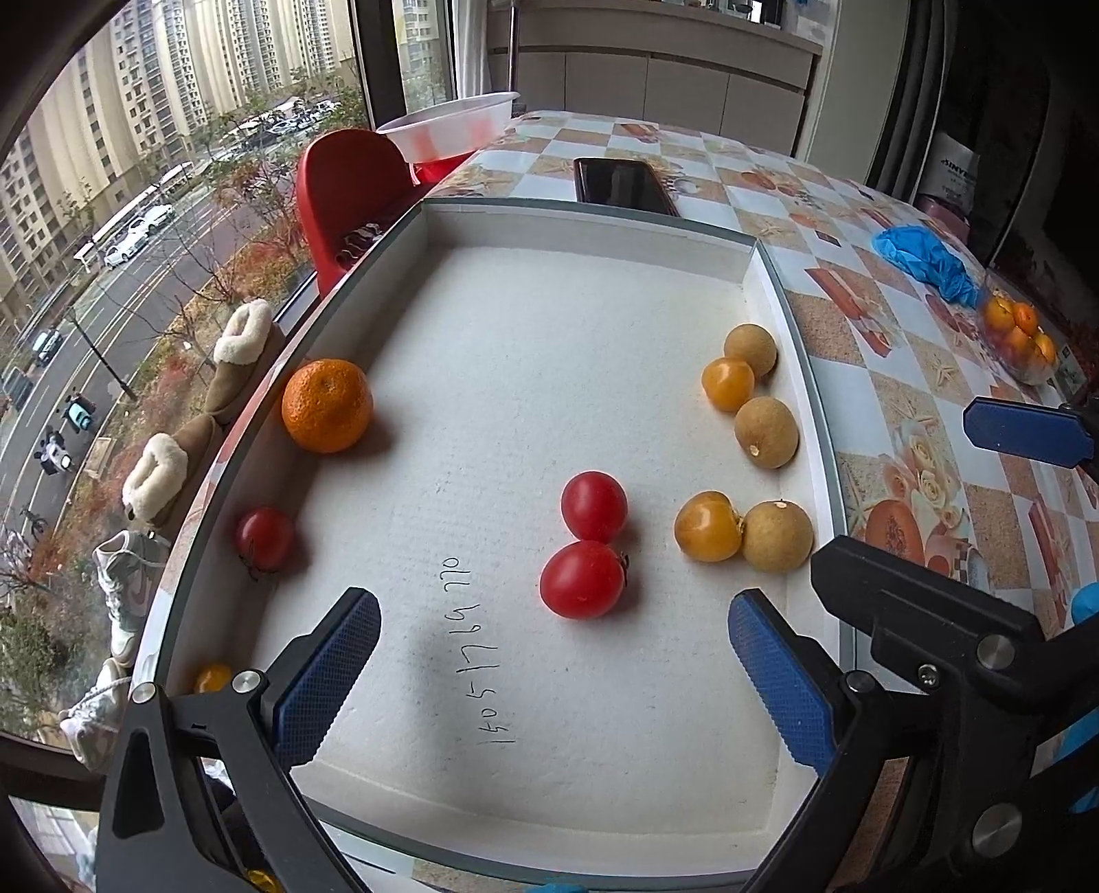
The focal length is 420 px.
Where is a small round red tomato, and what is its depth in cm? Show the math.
Pixel: (582, 584)
Endpoints: (559, 614), (607, 546)
Apparent size = √((607 - 559)² + (614 - 546)²) = 83 px
Actual size ≈ 2.4 cm
Distance from the camera = focal length × actual size / apparent size = 420 × 2.4 / 83 = 12.1 cm
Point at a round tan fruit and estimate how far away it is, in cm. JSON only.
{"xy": [776, 528], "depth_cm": 12.1}
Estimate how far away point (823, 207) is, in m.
0.34
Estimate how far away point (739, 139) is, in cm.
109.2
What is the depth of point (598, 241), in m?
0.23
